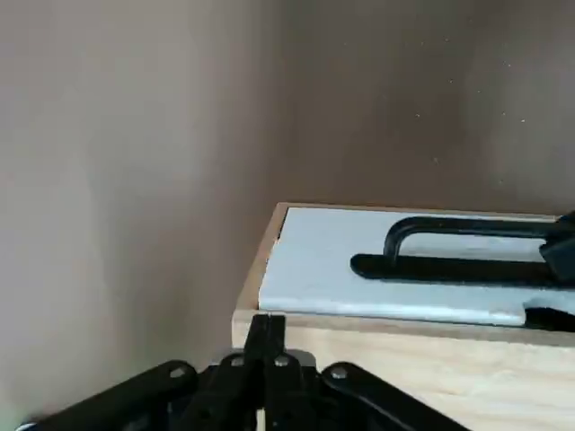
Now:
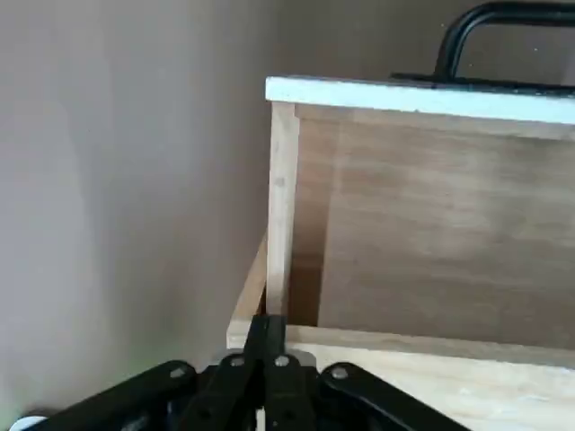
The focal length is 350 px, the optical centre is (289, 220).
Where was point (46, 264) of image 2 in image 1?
[54, 269]
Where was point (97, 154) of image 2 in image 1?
[106, 164]
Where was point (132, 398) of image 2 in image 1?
on the gripper
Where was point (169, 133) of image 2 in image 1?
[174, 143]
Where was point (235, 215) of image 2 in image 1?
[236, 221]
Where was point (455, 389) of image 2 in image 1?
[436, 365]
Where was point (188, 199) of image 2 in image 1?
[191, 205]
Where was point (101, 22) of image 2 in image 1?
[114, 43]
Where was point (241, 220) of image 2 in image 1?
[241, 225]
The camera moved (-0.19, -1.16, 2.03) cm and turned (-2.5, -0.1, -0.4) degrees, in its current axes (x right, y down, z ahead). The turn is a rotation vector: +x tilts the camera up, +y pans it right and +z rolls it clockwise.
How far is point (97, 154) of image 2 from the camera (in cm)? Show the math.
In image 1: (106, 164)
Lens distortion: small
Without the rotation = (106, 164) rotated by (2.5, 0.1, 0.4) degrees = (106, 147)
Parallax in x = 106 − 97 = 9 px, too small to triangulate
Depth ≈ 35.2 cm
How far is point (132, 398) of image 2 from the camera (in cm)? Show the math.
In image 1: it moves with the camera, so can't triangulate
Depth ≈ 9.1 cm
